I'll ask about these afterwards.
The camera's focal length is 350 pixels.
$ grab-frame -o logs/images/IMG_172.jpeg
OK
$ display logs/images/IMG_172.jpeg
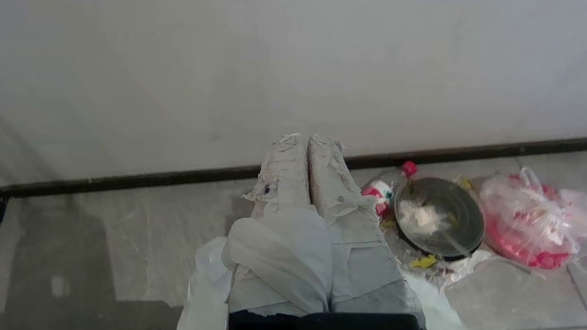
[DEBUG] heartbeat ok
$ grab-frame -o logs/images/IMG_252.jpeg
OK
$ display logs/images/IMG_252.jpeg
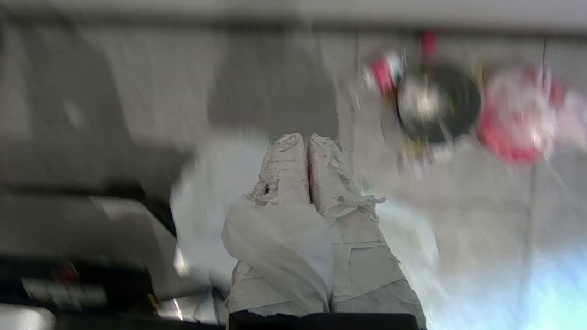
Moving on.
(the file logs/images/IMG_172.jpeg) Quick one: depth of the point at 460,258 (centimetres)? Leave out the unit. 66.4
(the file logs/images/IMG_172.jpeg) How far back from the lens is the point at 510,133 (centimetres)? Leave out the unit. 79.2
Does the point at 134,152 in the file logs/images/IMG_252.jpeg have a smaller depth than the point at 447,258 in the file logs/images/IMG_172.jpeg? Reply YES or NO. NO.
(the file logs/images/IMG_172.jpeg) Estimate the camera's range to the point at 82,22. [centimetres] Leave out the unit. 44.0
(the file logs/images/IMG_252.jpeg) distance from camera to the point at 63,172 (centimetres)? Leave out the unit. 77.6
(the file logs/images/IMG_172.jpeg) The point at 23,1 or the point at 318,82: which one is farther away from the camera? point at 318,82
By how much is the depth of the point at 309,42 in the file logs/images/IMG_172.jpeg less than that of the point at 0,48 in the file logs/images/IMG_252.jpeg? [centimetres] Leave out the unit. 24.9
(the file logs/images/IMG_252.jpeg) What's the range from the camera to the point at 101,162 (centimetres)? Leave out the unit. 77.8
